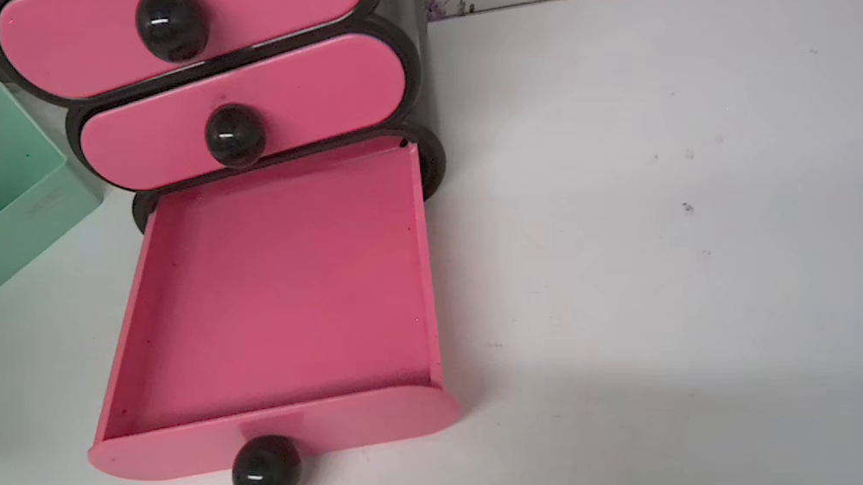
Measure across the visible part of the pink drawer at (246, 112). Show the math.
Physical size ≈ 18.3 cm
Edge pixels: (83, 159), (405, 67)
Apparent size = √((405 − 83)² + (159 − 67)²) = 335 px
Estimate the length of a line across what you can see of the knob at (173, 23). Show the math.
Physical size ≈ 2.8 cm
Edge pixels: (139, 34), (203, 14)
Apparent size = √((203 − 139)² + (34 − 14)²) = 67 px
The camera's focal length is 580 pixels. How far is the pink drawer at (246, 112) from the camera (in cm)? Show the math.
Distance from the camera = focal length × physical size ÷ apparent size = 580 × 18.3 ÷ 335 = 31.7 cm
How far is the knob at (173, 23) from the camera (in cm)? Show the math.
Distance from the camera = focal length × physical size ÷ apparent size = 580 × 2.8 ÷ 67 = 24.2 cm
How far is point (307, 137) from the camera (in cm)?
31.8
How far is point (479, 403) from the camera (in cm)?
27.9
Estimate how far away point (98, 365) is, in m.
0.367
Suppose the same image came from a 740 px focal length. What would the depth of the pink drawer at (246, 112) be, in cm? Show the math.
Distance from the camera = focal length × physical size ÷ apparent size = 740 × 18.3 ÷ 335 = 40.4 cm
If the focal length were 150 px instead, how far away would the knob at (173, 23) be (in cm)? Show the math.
Distance from the camera = focal length × physical size ÷ apparent size = 150 × 2.8 ÷ 67 = 6.3 cm
